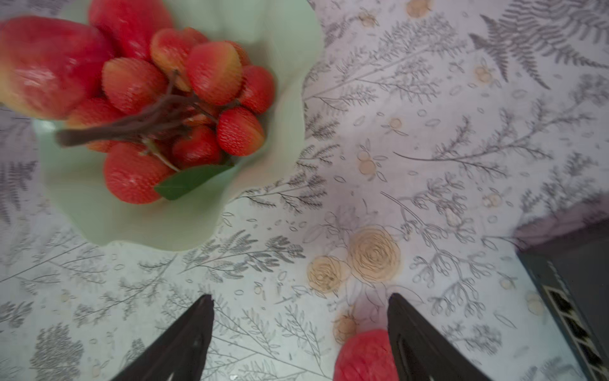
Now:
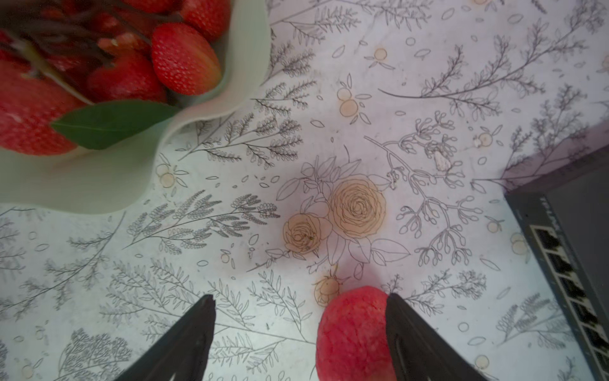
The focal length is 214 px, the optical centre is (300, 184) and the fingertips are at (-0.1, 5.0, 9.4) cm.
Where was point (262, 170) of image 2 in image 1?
[292, 216]
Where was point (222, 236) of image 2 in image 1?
[257, 270]
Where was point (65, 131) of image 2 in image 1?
[159, 189]
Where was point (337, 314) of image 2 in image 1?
[352, 352]
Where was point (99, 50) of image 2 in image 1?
[182, 128]
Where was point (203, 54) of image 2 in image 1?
[253, 129]
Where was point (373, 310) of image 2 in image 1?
[383, 352]
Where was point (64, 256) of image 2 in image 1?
[134, 275]
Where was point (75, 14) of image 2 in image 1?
[171, 112]
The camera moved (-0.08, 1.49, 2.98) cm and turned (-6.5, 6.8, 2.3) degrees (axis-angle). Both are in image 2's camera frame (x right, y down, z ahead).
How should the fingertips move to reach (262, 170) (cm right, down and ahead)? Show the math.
Match in image 1: (292, 216)
Lens distortion: small, but non-square pixels can throw off triangulation
Depth by eye ≈ 15.2 cm
Right of the camera = (x - centre x) · depth / focal length = (262 - 300) · 15.2 / 214 = -2.7 cm
Down from the camera = (y - centre y) · depth / focal length = (170 - 184) · 15.2 / 214 = -1.0 cm
From the fingertips = (right, down, depth) - fingertips = (-2.7, -1.0, 15.2) - (-0.1, 5.0, 9.4) = (-2.6, -6.0, 5.8) cm
Between the fingers? no
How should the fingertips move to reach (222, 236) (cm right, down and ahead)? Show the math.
Match in image 1: (257, 270)
Lens distortion: small, but non-square pixels can throw off triangulation
Depth by eye ≈ 15.1 cm
Right of the camera ≈ -5.5 cm
Down from the camera ≈ 3.4 cm
From the fingertips = (right, down, depth) - fingertips = (-5.5, 3.4, 15.1) - (-0.1, 5.0, 9.4) = (-5.4, -1.6, 5.7) cm
Between the fingers? no
